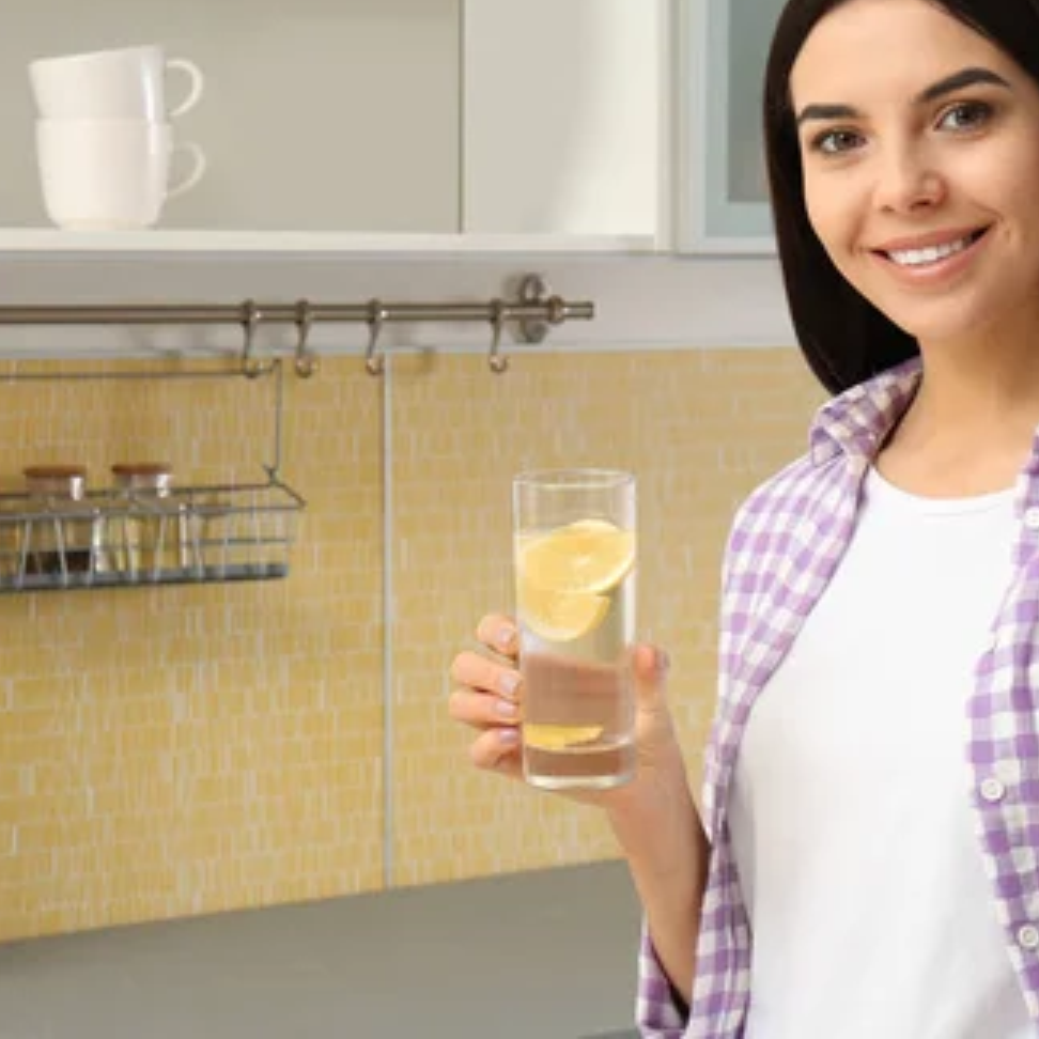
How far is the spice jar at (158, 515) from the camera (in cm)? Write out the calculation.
Edge pixels: (146, 462), (156, 582)
Actual size: about 11.0 cm
Size in pixels = sqrt((156 - 146)^2 + (582 - 462)^2) = 120 px
Focal length: about 2990 px
Distance = focal length * actual size / size in pixels = 2990 * 11.0 / 120 = 274.1 cm
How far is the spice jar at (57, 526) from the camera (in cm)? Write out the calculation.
Edge pixels: (64, 464), (64, 584)
Actual size: about 10.8 cm
Size in pixels = 584 - 464 = 120 px
Distance = focal length * actual size / size in pixels = 2990 * 10.8 / 120 = 269.1 cm
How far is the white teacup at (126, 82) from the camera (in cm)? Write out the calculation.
Edge pixels: (29, 82), (203, 82)
Actual size: about 14.4 cm
Size in pixels = 203 - 29 = 174 px
Distance = focal length * actual size / size in pixels = 2990 * 14.4 / 174 = 247.4 cm
